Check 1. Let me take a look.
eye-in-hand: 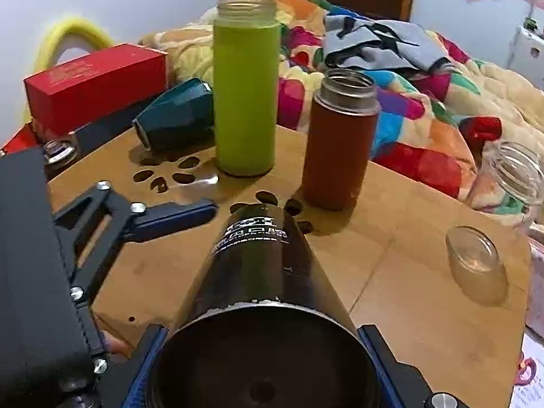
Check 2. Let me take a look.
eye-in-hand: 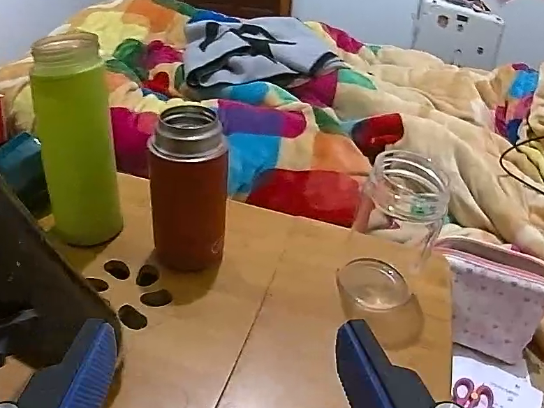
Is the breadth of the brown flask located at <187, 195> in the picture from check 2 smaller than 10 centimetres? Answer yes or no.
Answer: yes
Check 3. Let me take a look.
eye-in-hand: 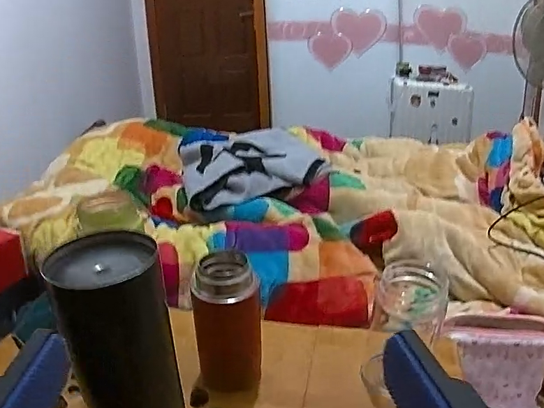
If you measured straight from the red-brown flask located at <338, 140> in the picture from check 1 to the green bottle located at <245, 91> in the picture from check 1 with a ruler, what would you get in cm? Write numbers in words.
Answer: ten centimetres
